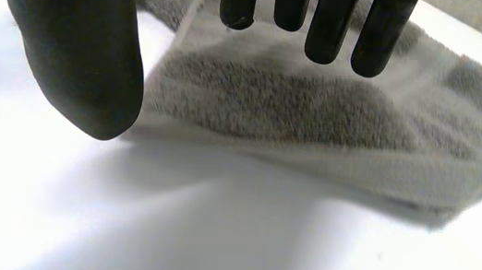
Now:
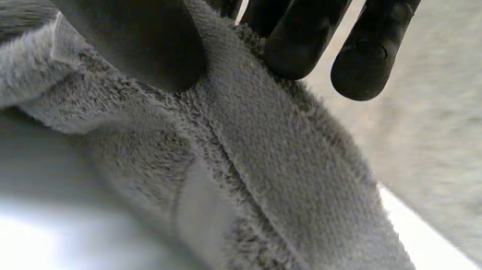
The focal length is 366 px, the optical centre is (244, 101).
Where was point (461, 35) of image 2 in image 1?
out of view
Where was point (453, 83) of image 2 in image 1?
out of view
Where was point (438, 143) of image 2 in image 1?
out of view
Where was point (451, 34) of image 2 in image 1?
out of view
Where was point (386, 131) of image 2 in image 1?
out of view
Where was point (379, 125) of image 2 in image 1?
out of view
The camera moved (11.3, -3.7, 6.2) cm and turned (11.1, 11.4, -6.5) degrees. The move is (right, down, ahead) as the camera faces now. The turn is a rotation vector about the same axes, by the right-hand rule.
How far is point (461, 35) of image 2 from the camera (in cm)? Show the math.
Same point in image 1: out of view, so can't triangulate
Depth ≈ 53.4 cm
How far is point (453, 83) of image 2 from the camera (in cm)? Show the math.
Same point in image 1: out of view, so can't triangulate
Depth ≈ 53.7 cm
